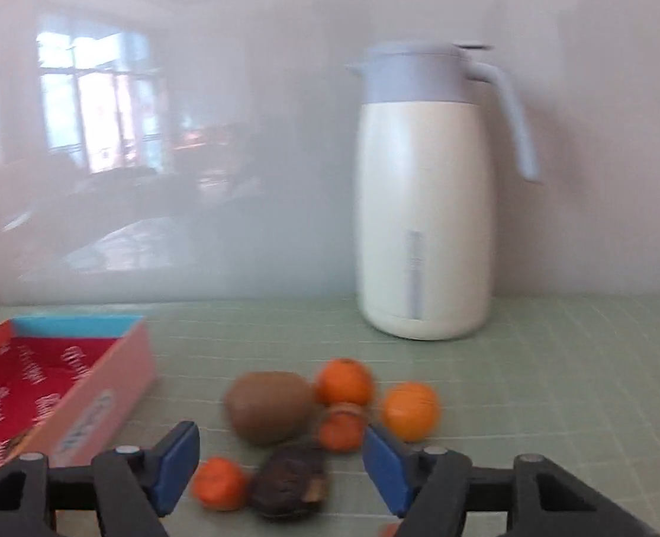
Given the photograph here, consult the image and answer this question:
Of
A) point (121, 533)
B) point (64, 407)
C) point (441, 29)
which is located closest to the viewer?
point (121, 533)

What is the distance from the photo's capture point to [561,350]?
36.2 cm

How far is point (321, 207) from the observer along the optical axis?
1.689 feet

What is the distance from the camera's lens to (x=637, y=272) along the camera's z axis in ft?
1.553

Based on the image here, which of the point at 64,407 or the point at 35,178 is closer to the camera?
the point at 64,407

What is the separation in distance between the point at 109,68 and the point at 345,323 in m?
0.447

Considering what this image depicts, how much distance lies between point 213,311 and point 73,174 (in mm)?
297

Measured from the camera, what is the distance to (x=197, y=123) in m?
0.503

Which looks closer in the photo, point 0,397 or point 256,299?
point 0,397

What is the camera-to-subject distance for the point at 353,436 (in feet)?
0.833

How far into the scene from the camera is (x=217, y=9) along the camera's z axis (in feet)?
1.497

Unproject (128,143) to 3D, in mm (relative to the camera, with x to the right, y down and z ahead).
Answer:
(-257, -170, 520)

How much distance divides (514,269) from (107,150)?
53.9cm

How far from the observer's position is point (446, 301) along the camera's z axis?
382 millimetres

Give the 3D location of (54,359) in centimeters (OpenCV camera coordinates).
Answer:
(-26.9, 8.3, 36.6)

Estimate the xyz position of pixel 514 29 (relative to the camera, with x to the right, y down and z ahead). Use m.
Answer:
(0.214, -0.276, 0.420)

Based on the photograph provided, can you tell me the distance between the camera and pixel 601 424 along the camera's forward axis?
0.263m

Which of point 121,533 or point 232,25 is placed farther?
point 232,25

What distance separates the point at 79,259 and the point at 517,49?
645 mm

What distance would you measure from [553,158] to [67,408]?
52.5 centimetres

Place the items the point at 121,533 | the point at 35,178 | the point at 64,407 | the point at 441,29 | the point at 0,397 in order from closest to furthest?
1. the point at 121,533
2. the point at 64,407
3. the point at 0,397
4. the point at 441,29
5. the point at 35,178

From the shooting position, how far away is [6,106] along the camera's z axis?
20.48 inches
